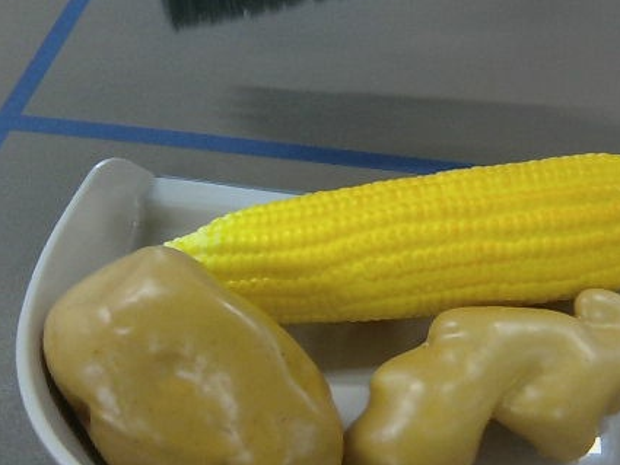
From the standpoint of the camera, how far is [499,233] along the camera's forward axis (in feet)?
0.706

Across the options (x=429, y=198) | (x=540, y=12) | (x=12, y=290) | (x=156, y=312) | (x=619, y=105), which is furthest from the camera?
(x=540, y=12)

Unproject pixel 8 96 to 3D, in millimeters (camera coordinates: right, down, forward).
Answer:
(-140, -63, 336)

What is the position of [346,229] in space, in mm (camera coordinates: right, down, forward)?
(12, -1, 215)

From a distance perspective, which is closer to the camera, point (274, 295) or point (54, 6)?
point (274, 295)

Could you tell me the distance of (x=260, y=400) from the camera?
16.9 cm

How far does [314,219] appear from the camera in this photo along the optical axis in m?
0.218

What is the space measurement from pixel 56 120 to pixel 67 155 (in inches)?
0.97

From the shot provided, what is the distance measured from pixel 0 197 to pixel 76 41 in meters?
0.107

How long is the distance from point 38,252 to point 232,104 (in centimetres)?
11.2

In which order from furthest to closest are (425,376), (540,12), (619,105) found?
(540,12)
(619,105)
(425,376)

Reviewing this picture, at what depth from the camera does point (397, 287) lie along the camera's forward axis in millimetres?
217

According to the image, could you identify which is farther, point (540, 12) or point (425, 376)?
point (540, 12)

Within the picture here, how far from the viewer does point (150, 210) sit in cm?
28.0

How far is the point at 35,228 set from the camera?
11.18 inches

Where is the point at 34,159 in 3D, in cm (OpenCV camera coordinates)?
(-11.9, -3.1, 30.9)

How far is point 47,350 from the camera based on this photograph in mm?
184

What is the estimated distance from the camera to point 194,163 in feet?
1.000

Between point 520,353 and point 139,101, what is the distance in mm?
217

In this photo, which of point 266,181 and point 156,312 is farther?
point 266,181

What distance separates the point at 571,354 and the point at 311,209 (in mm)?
95

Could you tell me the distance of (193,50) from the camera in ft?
1.169

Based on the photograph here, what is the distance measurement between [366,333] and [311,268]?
0.046 meters
